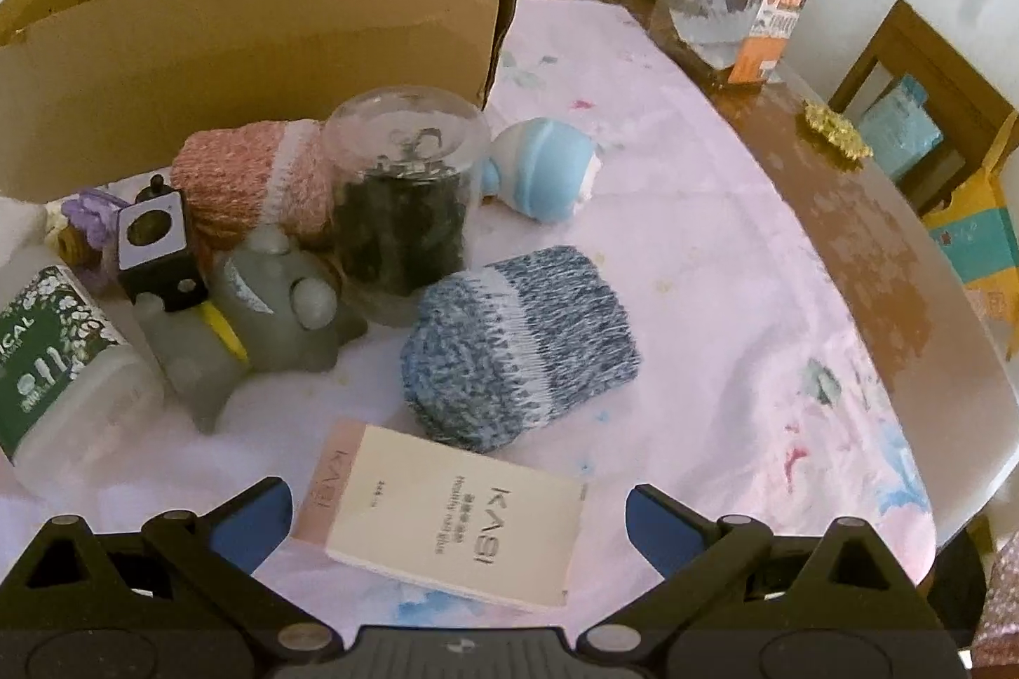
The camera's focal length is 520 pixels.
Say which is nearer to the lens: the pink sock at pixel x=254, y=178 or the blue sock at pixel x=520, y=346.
blue sock

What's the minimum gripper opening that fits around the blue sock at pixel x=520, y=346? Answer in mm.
52

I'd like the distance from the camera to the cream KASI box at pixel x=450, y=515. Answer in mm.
140

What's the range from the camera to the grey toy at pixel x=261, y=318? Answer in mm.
153

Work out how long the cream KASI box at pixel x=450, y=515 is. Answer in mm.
77

